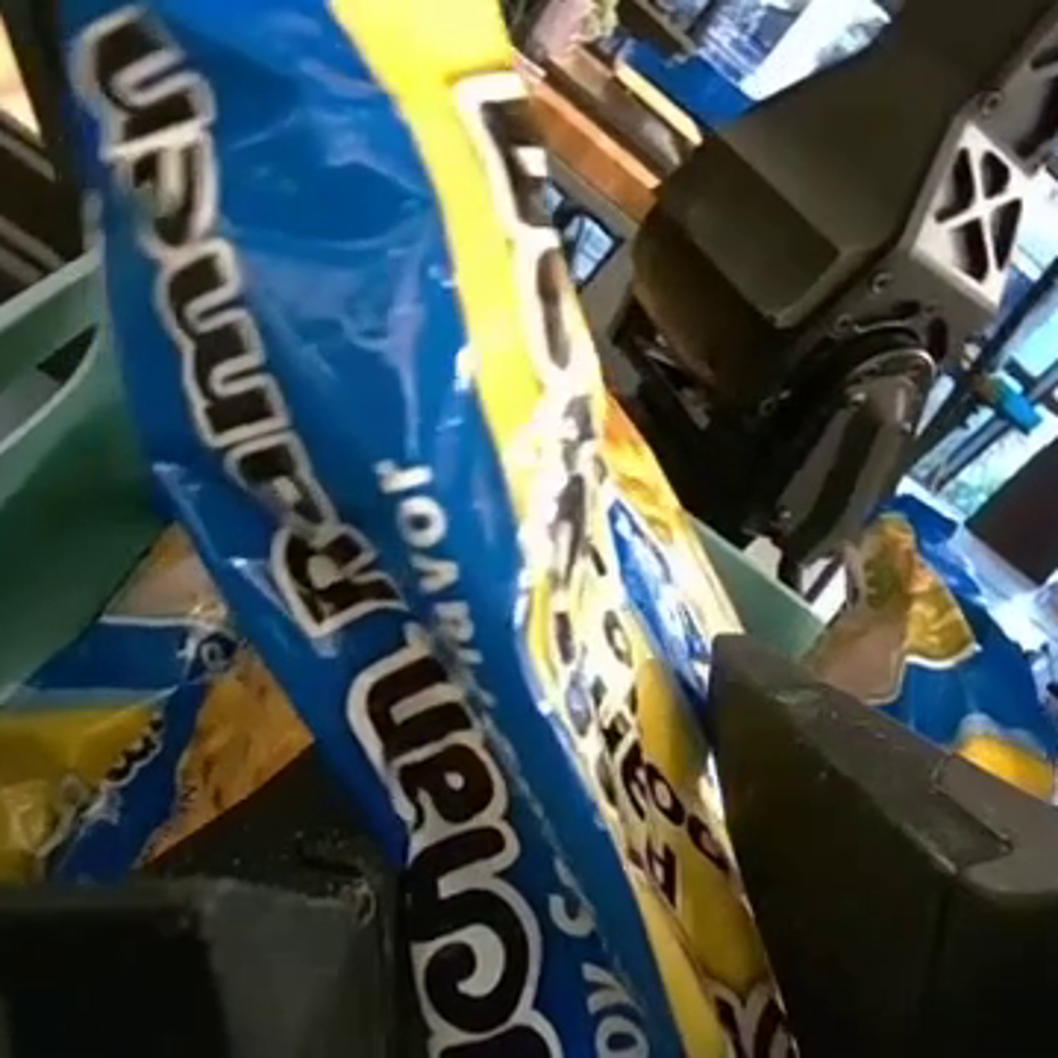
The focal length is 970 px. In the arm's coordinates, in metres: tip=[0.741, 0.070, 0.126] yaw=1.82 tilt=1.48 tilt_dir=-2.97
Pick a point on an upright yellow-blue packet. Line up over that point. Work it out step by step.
Upright yellow-blue packet: pixel (383, 559)
Going straight down, the gripper lands at: (612, 689)
Offset right in the picture ≈ -0.036 m
Offset up in the picture ≈ -0.031 m, after correcting for the viewing angle (in raw pixels, the point is above the landing spot)
Picture right, in the arm's axes = (cos(yaw), sin(yaw)) = (cos(1.82), sin(1.82)) = (-0.247, 0.969)
Picture up, in the arm's axes = (-sin(yaw), cos(yaw)) = (-0.969, -0.247)
Move = offset right × picture right + offset up × picture up = -0.036 × (-0.247, 0.969) + (-0.031) × (-0.969, -0.247) = (0.039, -0.027) m
Target = tip + move = (0.741, 0.070) + (0.039, -0.027) = (0.780, 0.043) m
Length of the move = √(0.039² + (-0.027)²) = 0.047 m
Already lined up (within 0.02 m)? 0.047 ≥ 0.02, so no
